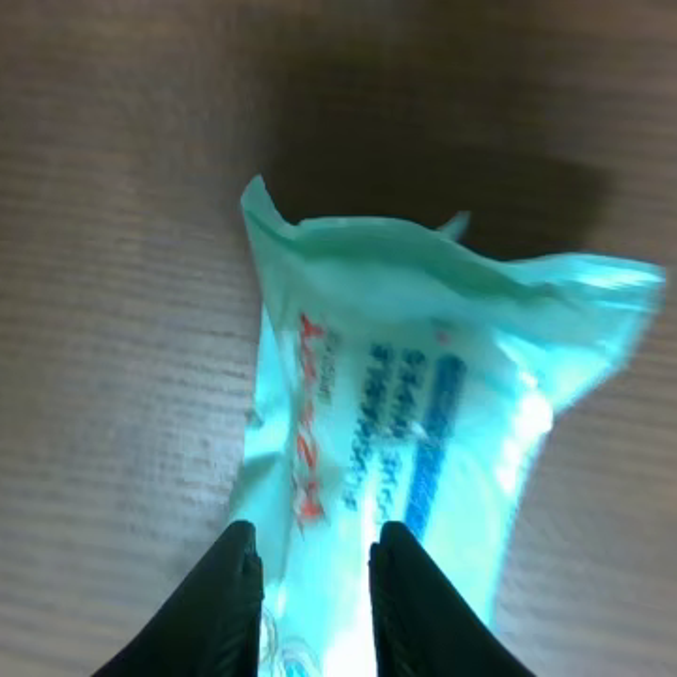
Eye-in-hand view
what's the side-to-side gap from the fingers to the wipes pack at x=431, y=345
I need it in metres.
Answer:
0.022m to the right, roughly.
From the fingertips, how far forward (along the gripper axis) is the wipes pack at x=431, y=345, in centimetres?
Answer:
Around 2.5cm forward.
